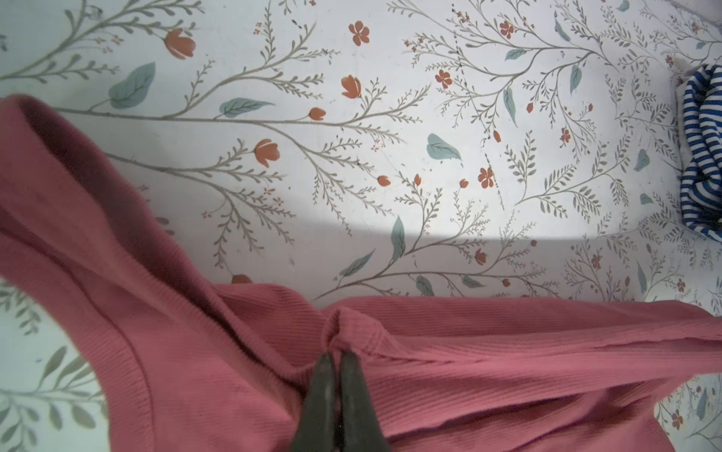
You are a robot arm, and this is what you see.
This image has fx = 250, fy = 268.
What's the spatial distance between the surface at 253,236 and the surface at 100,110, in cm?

Close to 9.8 cm.

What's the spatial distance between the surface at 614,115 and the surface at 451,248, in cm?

Close to 24.5 cm.

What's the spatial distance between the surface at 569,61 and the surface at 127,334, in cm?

Close to 40.2 cm.

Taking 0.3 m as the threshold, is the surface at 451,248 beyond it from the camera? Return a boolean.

false

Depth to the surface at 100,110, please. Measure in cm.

13.2 cm or so.

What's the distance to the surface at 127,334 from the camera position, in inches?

Roughly 4.8 in from the viewpoint.

